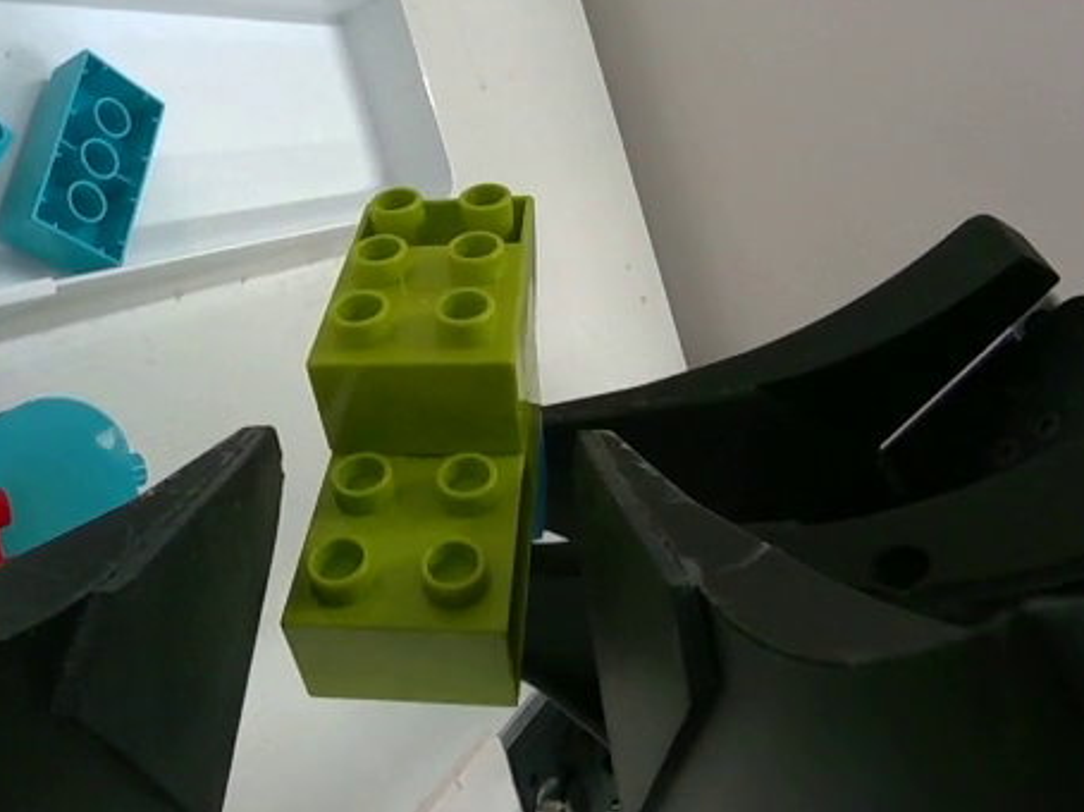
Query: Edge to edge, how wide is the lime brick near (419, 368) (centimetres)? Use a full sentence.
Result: From the image, the width of the lime brick near (419, 368) is estimated at 3.2 centimetres.
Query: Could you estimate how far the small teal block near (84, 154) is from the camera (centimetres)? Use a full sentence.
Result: The z-distance from the camera to the small teal block near (84, 154) is 28.5 centimetres.
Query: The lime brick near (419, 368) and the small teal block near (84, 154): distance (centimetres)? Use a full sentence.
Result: In the real scene, the lime brick near (419, 368) and the small teal block near (84, 154) are separated by 19.4 centimetres, point to point.
